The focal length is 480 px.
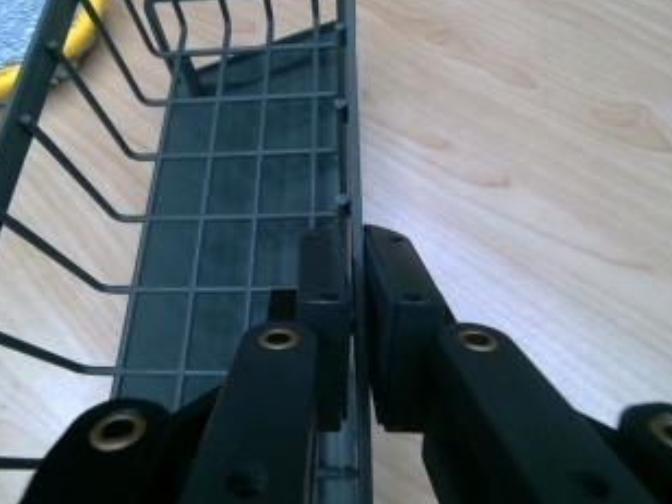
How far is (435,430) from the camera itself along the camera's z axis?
7.5 centimetres

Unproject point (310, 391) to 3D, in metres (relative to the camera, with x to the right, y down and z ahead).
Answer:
(-0.003, 0.018, 0.061)

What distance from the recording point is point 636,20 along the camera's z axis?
10.25 inches

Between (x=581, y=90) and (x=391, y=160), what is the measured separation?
104 mm

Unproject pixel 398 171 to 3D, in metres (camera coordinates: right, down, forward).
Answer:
(0.029, -0.038, 0.227)

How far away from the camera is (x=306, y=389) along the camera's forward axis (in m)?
0.061

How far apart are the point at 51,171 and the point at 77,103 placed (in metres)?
0.045

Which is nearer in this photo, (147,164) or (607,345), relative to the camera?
(607,345)

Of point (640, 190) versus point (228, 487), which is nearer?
point (228, 487)

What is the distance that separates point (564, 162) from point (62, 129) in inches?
10.01

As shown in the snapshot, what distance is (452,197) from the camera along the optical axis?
8.65 inches

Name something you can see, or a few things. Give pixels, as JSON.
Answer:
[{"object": "basket", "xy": [221, 206]}]

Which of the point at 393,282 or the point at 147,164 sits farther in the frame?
the point at 147,164

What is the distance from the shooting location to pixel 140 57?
10.46 inches

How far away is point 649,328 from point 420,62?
0.165 metres

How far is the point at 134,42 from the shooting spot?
0.890ft

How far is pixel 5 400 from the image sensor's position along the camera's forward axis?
0.617 ft

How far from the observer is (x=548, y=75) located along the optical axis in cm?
24.7
